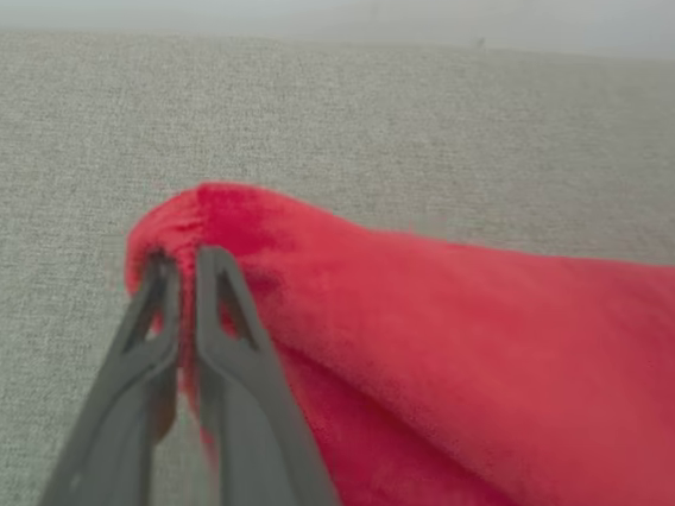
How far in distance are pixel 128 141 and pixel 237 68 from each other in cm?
6.4

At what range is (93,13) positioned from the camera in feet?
1.265

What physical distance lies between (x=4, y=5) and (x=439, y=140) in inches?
13.21

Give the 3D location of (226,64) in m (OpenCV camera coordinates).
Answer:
(-0.045, -0.079, 0.235)

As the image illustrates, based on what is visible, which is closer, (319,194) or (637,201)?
(319,194)

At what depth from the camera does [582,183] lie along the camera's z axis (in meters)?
0.232

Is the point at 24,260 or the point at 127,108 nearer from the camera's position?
the point at 24,260

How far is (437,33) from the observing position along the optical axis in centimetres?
44.6

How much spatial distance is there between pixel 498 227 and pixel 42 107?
6.50 inches

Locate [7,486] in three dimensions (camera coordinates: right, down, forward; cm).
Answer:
(-7.5, 5.5, 11.9)

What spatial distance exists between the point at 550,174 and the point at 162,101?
0.473 feet

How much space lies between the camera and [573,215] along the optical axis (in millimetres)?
220

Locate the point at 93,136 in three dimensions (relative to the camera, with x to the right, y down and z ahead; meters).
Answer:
(-0.085, -0.042, 0.189)

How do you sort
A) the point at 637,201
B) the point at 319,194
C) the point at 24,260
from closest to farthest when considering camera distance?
the point at 24,260 → the point at 319,194 → the point at 637,201

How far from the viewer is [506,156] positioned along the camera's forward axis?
9.15 inches

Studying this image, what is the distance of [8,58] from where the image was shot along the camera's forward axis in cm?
20.8

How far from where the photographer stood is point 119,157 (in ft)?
0.609

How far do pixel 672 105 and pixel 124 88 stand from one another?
0.233m

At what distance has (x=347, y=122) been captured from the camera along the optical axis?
225mm

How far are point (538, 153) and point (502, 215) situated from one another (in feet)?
0.135

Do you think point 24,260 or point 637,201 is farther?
point 637,201

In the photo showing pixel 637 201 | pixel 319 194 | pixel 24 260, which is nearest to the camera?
pixel 24 260

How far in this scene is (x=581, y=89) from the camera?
0.278 m
